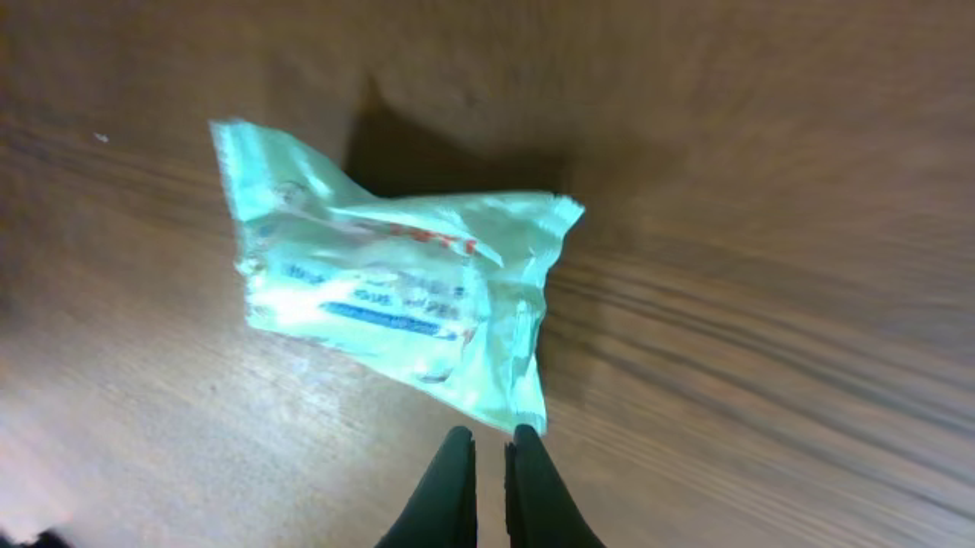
Distance of the packet from the gripper fingertips?
1) 4.1 centimeters
2) 8.9 centimeters
3) 6.1 centimeters
3
